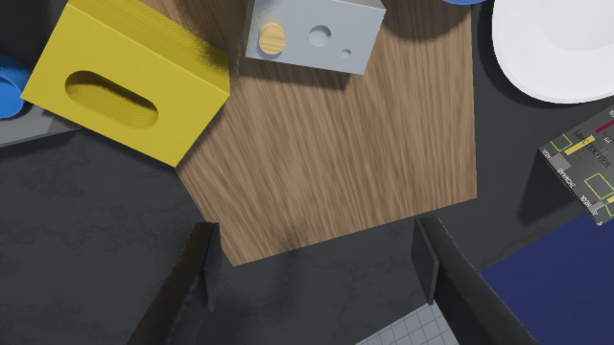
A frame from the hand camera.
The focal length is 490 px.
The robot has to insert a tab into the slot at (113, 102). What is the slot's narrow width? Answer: 28 mm
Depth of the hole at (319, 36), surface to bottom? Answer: 8 mm
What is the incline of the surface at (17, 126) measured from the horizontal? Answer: 90 degrees
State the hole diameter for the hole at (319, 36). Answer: 16 mm
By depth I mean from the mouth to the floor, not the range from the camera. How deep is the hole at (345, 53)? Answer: 4 mm
